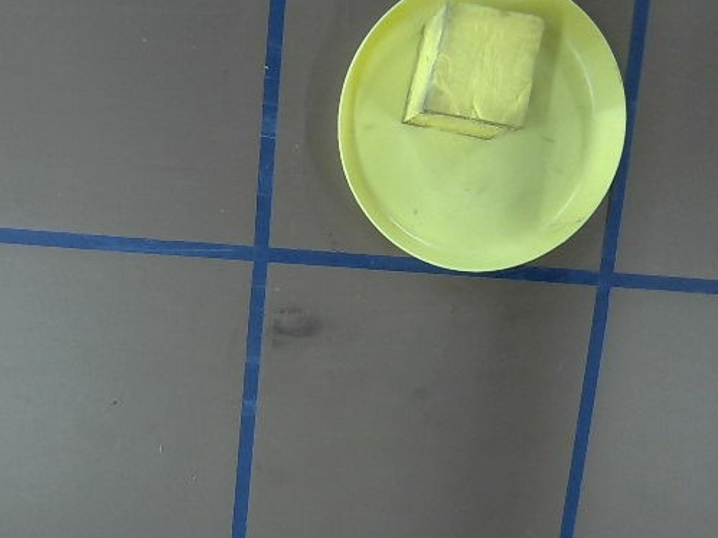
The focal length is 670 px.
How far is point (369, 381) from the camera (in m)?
0.463
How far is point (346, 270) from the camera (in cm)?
45.1
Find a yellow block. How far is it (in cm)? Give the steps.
Pixel: (476, 68)
Edges: (417, 59), (532, 82)
Size in the image = √((532 - 417)² + (82 - 59)²) = 117 px
Actual size ≈ 6.9 cm
Distance = focal length · actual size / size in the image = 670 · 6.9 / 117 = 39.5 cm
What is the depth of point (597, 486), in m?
0.481
